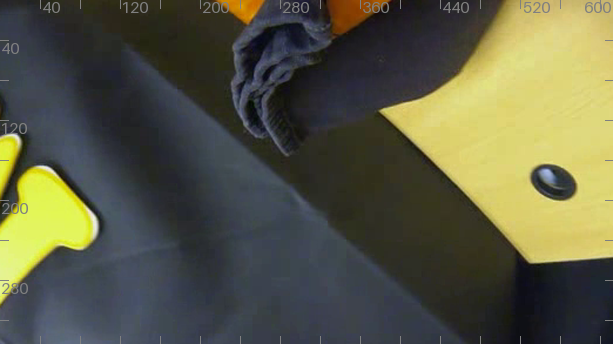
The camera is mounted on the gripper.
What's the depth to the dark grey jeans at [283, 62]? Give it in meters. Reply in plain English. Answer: About 0.131 m from the camera.
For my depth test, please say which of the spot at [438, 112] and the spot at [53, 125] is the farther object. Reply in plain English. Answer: That would be the spot at [438, 112].
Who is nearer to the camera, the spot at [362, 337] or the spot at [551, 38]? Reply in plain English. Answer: The spot at [551, 38], I think.
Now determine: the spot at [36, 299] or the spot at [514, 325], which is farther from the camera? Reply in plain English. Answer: Probably the spot at [514, 325].
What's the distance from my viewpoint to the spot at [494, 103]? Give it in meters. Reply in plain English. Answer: It's roughly 0.340 m from the lens.
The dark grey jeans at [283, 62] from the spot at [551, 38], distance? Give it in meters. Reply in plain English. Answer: It comes to 0.237 m.
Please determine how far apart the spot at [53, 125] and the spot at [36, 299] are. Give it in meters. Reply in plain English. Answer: About 0.213 m.
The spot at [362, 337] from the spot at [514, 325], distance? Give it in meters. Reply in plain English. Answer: Around 0.237 m, point to point.
